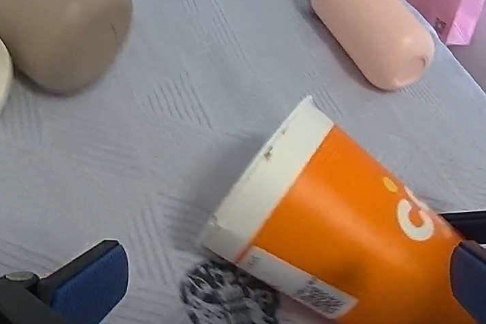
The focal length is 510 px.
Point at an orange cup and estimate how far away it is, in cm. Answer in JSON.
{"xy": [332, 238], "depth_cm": 18.8}
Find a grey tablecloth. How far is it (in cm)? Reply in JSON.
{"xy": [142, 88], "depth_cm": 29.4}
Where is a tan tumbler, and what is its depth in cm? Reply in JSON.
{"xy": [40, 7], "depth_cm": 22.9}
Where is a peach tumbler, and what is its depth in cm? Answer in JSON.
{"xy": [373, 27], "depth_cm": 35.2}
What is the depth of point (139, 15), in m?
0.340
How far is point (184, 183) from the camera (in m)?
0.258
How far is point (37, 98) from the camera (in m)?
0.261
